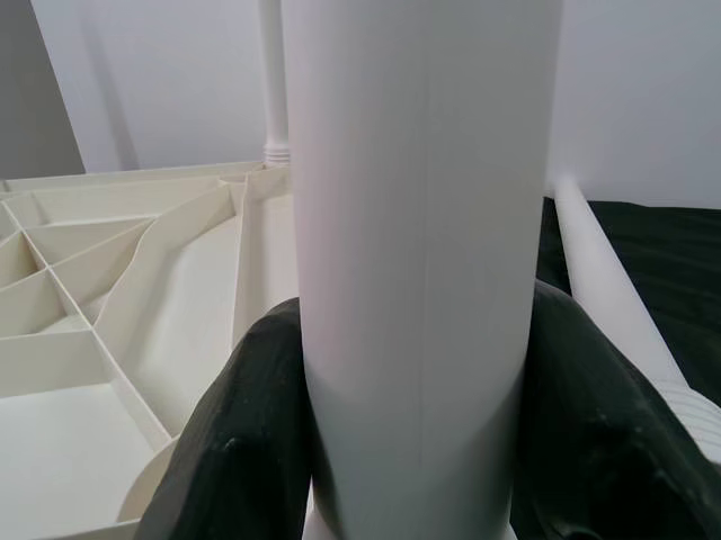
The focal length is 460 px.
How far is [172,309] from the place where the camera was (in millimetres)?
252

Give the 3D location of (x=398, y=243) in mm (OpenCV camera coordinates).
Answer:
(5, -2, 56)

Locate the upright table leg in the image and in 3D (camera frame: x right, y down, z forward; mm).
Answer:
(420, 258), at (7, -1, 56)

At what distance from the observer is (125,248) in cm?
29.4

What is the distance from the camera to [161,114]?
50.3 centimetres

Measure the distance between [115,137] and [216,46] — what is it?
0.610ft

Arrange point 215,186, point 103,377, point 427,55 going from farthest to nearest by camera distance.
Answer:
point 215,186, point 103,377, point 427,55

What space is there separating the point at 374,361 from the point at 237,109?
458 millimetres

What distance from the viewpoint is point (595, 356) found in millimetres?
60

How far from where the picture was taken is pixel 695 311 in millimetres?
262

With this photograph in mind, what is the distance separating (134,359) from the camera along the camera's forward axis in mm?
211

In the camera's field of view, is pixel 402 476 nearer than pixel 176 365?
Yes

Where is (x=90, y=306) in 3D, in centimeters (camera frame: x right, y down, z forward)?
(-15.3, 2.5, 25.7)

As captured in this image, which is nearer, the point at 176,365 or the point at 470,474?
the point at 470,474

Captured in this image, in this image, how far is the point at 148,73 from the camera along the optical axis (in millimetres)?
489

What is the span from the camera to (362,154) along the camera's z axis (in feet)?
0.18

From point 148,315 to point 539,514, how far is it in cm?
22.9
